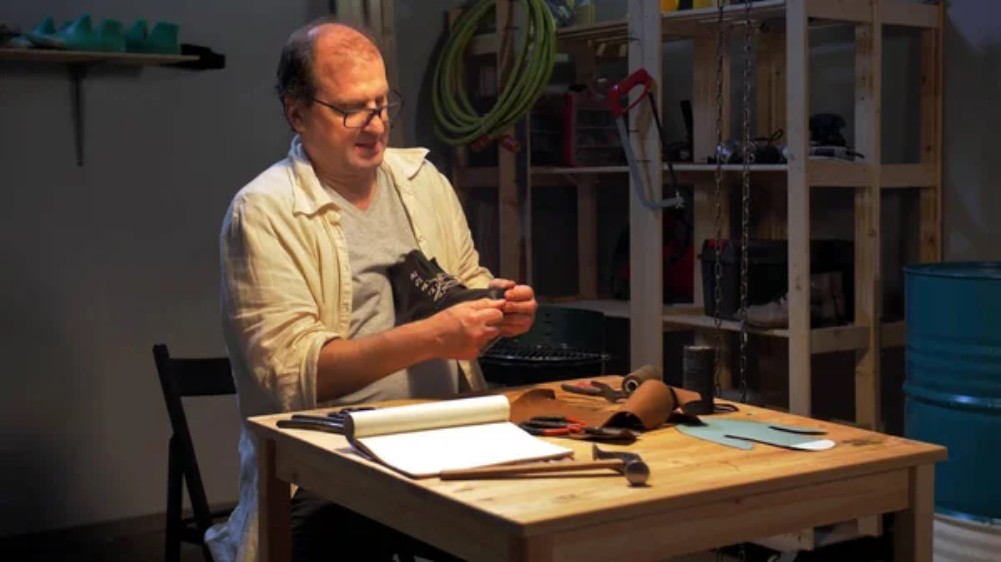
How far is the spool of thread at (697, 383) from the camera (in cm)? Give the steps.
Edges: (699, 345), (699, 414)
Physical span across the view ~ 12.3 cm
Span in pixels = 414 - 345 = 69 px
Focal length ~ 1270 px
Depth = focal length * physical span / span in pixels = 1270 * 12.3 / 69 = 226.4 cm
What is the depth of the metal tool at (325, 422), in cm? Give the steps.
Edges: (277, 422), (374, 409)
Physical span across the view ~ 16.2 cm
Span in pixels = sqrt((374 - 277)**2 + (422 - 409)**2) = 98 px
Depth = focal length * physical span / span in pixels = 1270 * 16.2 / 98 = 209.9 cm
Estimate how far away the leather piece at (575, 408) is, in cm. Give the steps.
Edges: (510, 411), (698, 399)
Physical span across the view ~ 31.7 cm
Span in pixels = sqrt((698 - 510)**2 + (411 - 399)**2) = 188 px
Depth = focal length * physical span / span in pixels = 1270 * 31.7 / 188 = 214.1 cm
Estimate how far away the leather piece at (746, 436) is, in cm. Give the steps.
Edges: (677, 429), (833, 441)
Physical span across the view ~ 25.2 cm
Span in pixels = sqrt((833 - 677)**2 + (441 - 429)**2) = 156 px
Depth = focal length * physical span / span in pixels = 1270 * 25.2 / 156 = 205.2 cm
